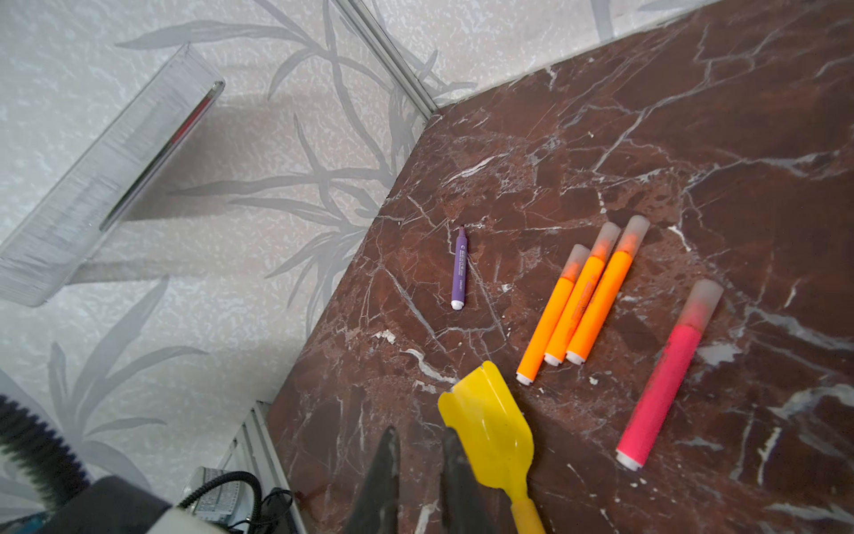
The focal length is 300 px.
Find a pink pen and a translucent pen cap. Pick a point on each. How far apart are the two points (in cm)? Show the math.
Pink pen: pixel (665, 381), depth ≈ 20.2 cm
Translucent pen cap: pixel (638, 223), depth ≈ 26.2 cm
Offset across the image ≈ 11.1 cm
Depth offset = 26.2 - 20.2 = 6.0 cm
Straight-line distance = √(offset across the image² + depth offset²) = √(11.1² + 6.0²) = 12.6 cm
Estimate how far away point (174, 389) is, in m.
0.529
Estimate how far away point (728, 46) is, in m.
0.296
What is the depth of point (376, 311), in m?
0.480
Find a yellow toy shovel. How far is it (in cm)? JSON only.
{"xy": [478, 408], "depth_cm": 27.8}
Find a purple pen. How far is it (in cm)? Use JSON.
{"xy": [458, 293], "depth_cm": 36.6}
